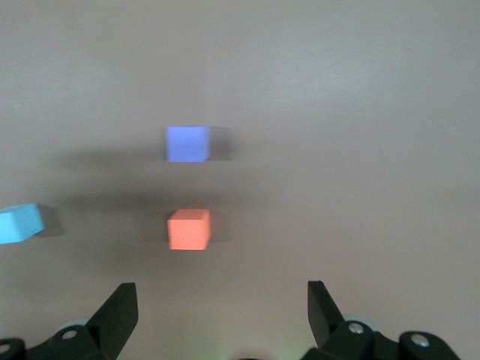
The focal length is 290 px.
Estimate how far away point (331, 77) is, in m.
0.50
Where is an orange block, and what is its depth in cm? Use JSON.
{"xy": [188, 229], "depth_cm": 53.1}
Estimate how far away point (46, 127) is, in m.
0.56
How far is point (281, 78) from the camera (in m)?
0.51
